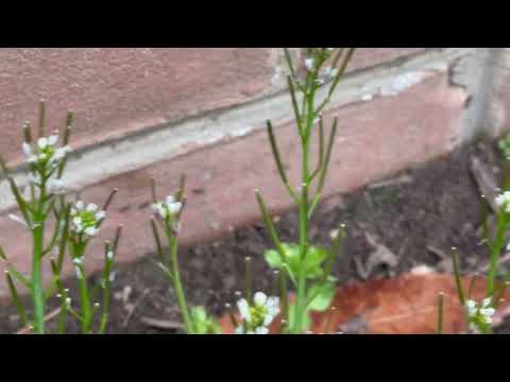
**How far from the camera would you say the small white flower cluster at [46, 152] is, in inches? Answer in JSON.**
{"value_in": 13.8}

